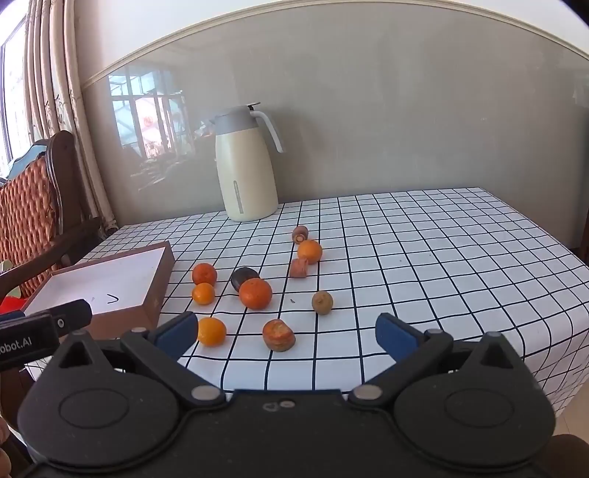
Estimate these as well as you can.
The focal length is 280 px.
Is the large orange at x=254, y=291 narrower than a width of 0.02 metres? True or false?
False.
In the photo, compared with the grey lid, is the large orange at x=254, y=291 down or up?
Down.
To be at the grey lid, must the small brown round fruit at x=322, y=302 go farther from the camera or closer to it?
Farther.
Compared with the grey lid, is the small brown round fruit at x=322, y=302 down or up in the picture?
Down.
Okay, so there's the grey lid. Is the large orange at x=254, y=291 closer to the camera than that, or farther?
Closer.
